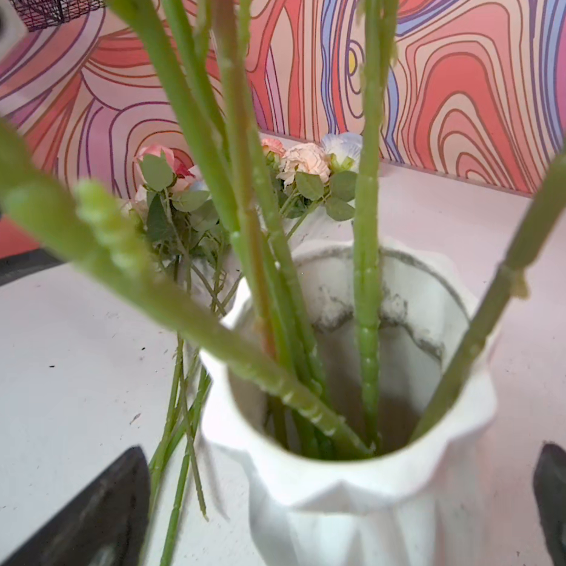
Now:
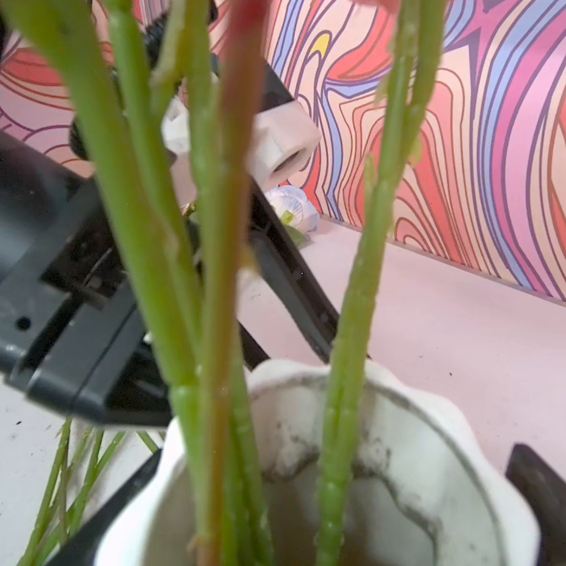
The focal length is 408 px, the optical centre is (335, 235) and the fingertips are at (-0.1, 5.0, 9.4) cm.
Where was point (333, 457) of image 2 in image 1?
[363, 308]
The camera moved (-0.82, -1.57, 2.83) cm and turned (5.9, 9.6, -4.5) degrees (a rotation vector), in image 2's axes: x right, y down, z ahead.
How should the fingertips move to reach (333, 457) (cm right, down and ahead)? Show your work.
Match in image 1: (363, 308)
Lens distortion: small
Without the rotation = (363, 308) rotated by (-5.9, -9.6, 4.5) degrees = (287, 352)
Disparity in y = 352 - 457 = -105 px
Pixels from centre = 352 - 235 = 117 px
Depth = (focal length * move down - pixels from centre * move ahead) / disparity = (408 * (-1.57) - 117 * 2.83) / (-105) = (-640.56 - 331.11) / (-105) = -971.67 / (-105) = 9.3 cm
Right of the camera ≈ 0.0 cm
Down from the camera ≈ 4.7 cm
Offset = (right, down, depth) - fingertips = (0.0, 4.7, 9.3) - (-0.1, 5.0, 9.4) = (0.1, -0.3, -0.1) cm
Between the fingers? yes
